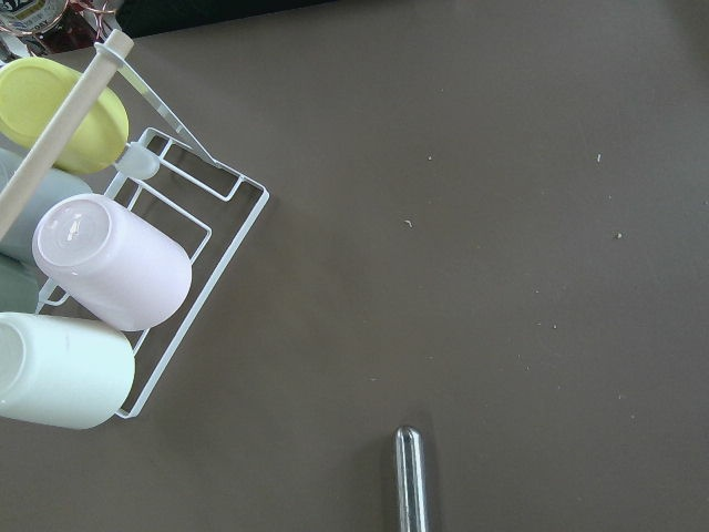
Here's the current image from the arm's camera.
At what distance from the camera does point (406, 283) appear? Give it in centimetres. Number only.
44.3
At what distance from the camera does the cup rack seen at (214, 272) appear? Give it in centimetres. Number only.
45.3
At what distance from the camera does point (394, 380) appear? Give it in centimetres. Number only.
42.8
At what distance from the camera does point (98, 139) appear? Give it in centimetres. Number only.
37.2
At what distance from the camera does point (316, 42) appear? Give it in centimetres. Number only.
49.5
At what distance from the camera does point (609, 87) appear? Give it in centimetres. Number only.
46.3
